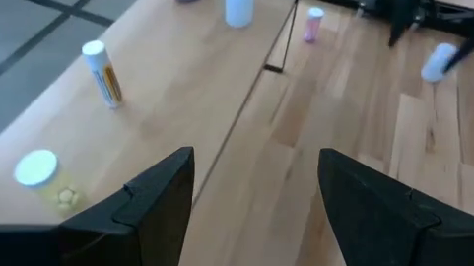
**Question:** Is the claw currently positioned left of the yellow-labelled vial?
**Answer:** no

**Question:** Does a forward translation of 90 millimetres carry the gripper's fingertips past the point level with the yellow-labelled vial?
**Answer:** no

